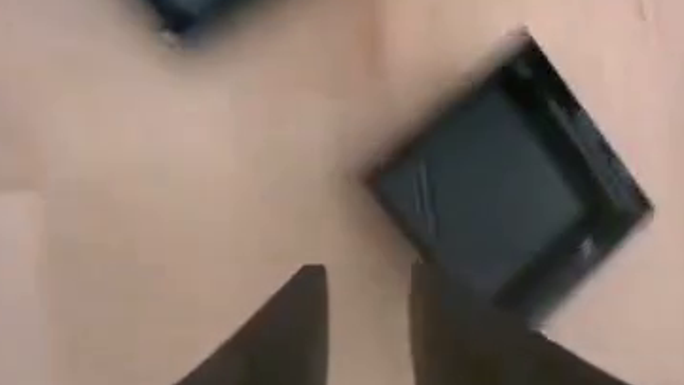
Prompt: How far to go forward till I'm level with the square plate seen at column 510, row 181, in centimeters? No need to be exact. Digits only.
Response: 6

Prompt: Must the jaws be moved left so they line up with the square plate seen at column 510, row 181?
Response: No

